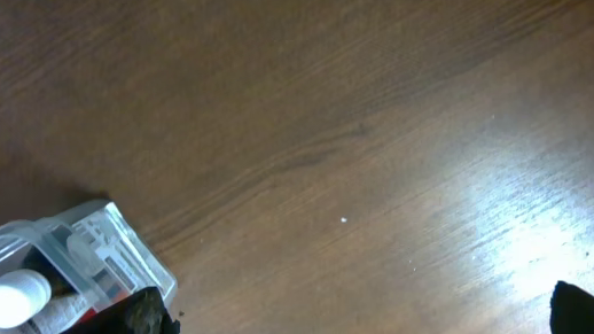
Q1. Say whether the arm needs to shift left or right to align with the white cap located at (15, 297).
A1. The white cap located at (15, 297)? left.

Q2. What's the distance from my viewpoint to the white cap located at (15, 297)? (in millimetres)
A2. Approximately 220 millimetres.

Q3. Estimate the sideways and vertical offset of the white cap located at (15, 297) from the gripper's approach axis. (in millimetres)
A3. Shift 197 millimetres left and 88 millimetres down.

